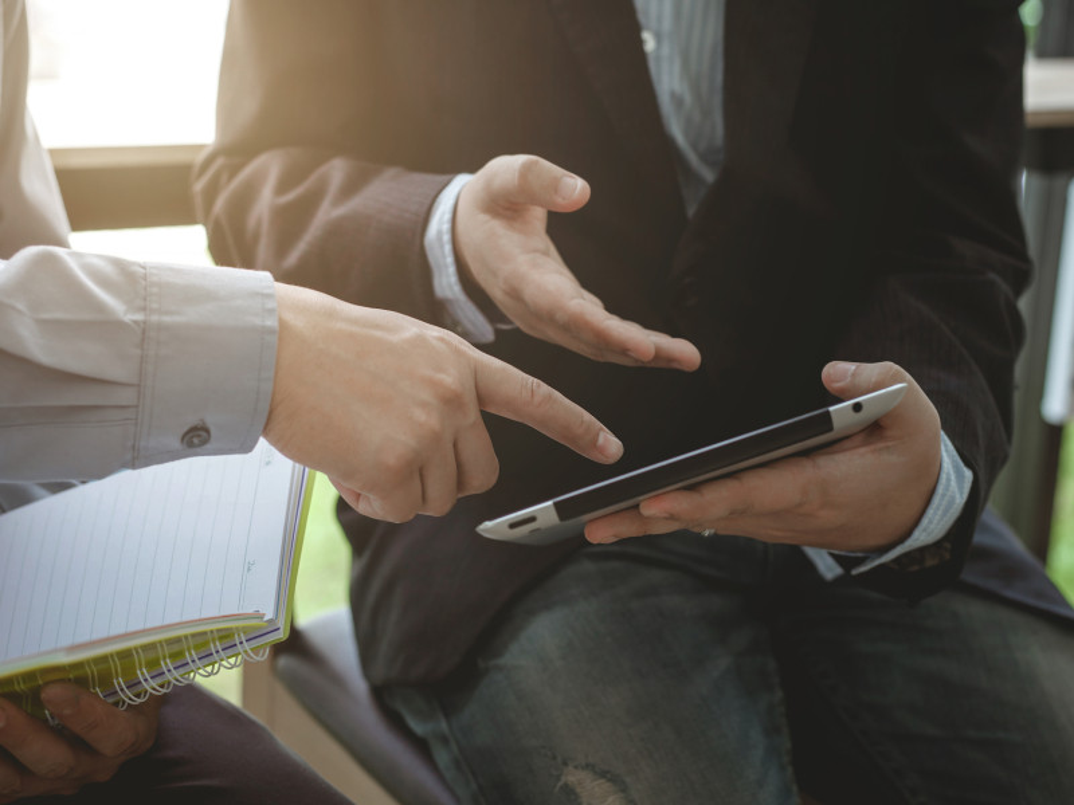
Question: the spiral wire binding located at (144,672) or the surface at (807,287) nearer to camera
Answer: The spiral wire binding located at (144,672)

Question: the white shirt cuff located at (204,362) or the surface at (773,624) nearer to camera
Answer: The white shirt cuff located at (204,362)

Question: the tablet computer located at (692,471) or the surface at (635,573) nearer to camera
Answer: The tablet computer located at (692,471)

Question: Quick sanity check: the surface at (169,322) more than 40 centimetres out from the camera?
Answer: Yes

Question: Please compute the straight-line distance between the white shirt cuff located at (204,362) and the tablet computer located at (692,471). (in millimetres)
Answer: 201 millimetres

